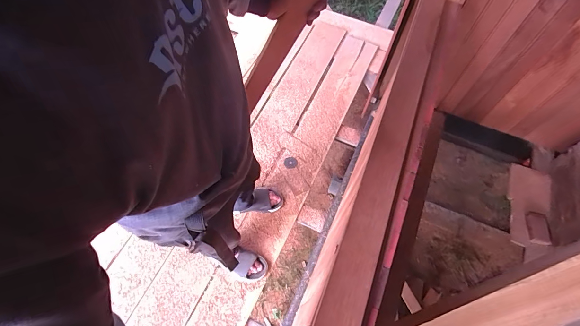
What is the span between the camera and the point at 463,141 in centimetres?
161.3

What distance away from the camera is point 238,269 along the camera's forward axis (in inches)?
45.71

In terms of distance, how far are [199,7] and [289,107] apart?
1.332 m

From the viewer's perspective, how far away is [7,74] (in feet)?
0.445

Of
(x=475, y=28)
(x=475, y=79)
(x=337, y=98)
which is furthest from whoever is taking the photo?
(x=337, y=98)

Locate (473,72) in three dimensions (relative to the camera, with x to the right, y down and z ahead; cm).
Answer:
(76.3, -37.4, 125.1)

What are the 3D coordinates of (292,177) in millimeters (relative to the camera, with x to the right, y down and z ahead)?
(12, 66, 1375)

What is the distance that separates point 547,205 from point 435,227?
0.814m

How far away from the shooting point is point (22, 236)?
0.151 meters

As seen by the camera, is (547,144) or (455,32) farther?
(547,144)

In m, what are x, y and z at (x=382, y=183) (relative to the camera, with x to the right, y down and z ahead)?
(0.169, 0.037, 0.550)

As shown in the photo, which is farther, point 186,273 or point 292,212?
point 292,212

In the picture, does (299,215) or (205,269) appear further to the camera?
(299,215)

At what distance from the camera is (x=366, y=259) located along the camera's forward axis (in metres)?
0.489

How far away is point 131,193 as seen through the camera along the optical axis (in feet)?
0.756

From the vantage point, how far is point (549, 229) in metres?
1.192

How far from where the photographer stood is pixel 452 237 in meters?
2.007

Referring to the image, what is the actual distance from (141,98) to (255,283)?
108.1 cm

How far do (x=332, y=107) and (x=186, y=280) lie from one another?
1.047 m

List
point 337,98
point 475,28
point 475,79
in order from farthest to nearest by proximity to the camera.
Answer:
1. point 337,98
2. point 475,79
3. point 475,28

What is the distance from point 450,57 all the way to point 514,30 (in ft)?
0.821

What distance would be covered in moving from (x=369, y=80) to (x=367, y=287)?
141.9 cm

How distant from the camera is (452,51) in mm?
1249
